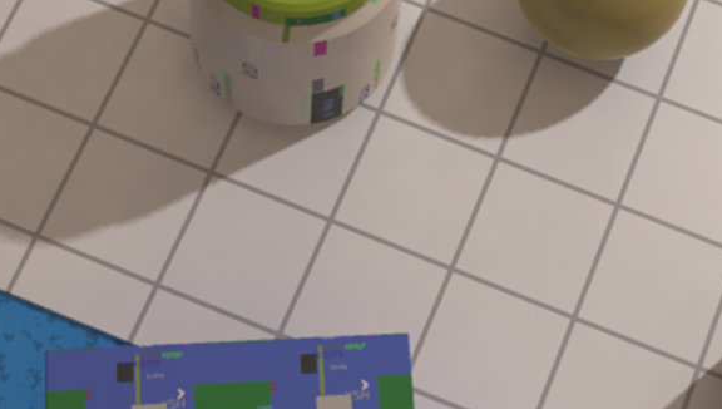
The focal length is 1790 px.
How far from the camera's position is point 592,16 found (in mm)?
696

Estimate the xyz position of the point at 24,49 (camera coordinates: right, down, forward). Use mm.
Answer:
(-138, -64, 738)

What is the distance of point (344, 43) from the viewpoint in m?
0.667

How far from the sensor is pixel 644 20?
699mm

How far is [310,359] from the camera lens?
0.625 m

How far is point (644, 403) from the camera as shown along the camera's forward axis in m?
0.695

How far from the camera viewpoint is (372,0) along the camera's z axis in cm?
66.1

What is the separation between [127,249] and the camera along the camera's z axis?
27.88 inches

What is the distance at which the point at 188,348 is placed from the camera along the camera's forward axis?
0.624 metres

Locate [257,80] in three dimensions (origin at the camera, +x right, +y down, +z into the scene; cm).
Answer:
(-4.0, -4.8, 69.2)

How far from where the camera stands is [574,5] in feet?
2.281
